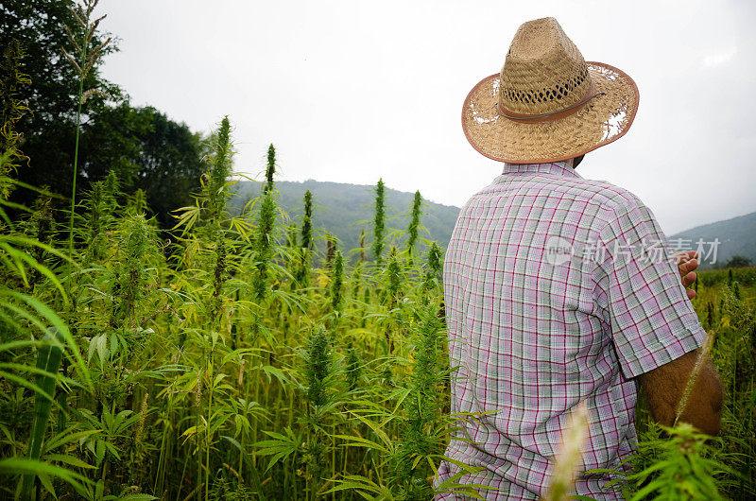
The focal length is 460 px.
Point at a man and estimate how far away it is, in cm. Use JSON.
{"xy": [562, 283], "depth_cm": 76.9}
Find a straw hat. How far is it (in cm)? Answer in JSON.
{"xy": [547, 100], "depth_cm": 95.7}
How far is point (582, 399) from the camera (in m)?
0.78
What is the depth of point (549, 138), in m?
0.96
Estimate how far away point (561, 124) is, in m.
0.97
